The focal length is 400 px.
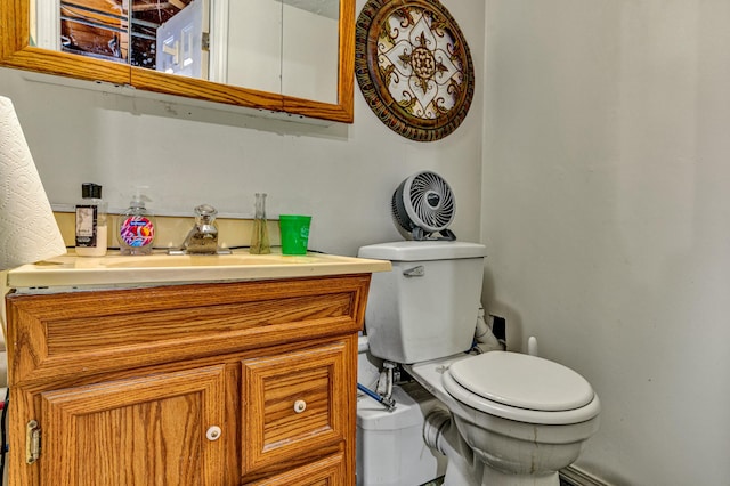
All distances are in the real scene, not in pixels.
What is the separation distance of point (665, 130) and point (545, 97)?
0.44 metres

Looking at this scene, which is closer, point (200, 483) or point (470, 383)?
point (200, 483)

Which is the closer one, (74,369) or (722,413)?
(74,369)

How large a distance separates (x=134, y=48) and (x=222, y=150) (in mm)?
324

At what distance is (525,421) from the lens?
90 cm

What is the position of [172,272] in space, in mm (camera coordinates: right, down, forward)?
(-315, 48, 649)

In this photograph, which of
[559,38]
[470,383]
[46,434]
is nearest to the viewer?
[46,434]

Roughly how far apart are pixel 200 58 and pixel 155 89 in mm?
167

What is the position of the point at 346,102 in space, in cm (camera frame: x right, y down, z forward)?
(-6, -46, 130)

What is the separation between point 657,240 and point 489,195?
2.18ft

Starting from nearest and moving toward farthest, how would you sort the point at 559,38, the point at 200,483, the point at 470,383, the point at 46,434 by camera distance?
the point at 46,434 < the point at 200,483 < the point at 470,383 < the point at 559,38

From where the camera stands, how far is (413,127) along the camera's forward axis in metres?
1.54

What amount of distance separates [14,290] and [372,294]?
0.89 meters

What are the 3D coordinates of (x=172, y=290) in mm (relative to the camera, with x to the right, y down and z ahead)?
(-322, 79, 663)

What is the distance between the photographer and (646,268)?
1.22 metres

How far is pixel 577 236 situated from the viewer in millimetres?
1398

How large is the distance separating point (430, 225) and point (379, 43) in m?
0.69

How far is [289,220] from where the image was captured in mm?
1137

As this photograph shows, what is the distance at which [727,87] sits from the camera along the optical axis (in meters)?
1.07

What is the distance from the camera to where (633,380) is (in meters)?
1.25

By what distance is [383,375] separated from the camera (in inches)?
51.9

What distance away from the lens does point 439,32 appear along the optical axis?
63.6 inches
